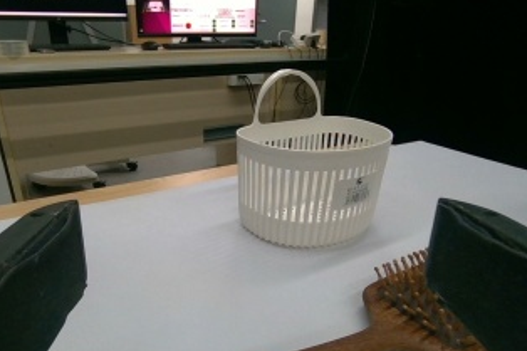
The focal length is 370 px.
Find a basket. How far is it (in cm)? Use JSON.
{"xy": [313, 160], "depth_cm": 31.0}
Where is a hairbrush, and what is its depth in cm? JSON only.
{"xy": [415, 330], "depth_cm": 22.9}
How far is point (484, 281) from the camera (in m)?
0.072
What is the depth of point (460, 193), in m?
0.468
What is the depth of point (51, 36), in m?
1.643
